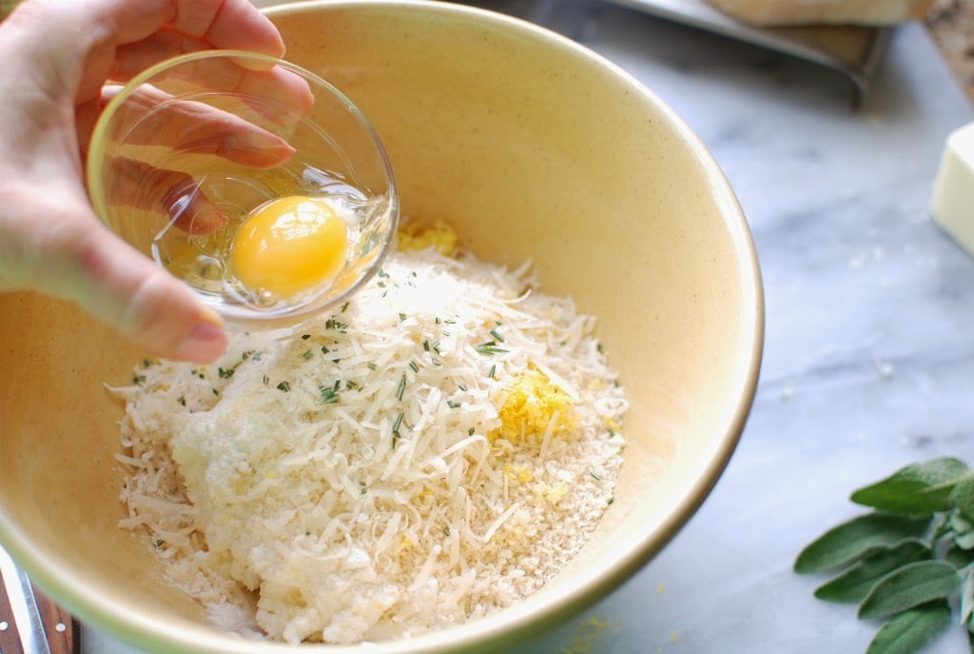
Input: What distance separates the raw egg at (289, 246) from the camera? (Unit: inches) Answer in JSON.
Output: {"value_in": 15.7}
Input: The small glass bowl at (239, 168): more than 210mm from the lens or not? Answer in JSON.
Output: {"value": true}
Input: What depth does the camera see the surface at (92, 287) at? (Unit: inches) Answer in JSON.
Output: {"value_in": 13.1}
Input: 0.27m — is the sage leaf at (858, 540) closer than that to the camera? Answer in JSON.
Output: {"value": false}
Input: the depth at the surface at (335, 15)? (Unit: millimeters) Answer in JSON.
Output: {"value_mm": 447}
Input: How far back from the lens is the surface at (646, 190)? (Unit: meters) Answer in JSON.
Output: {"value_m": 0.437}
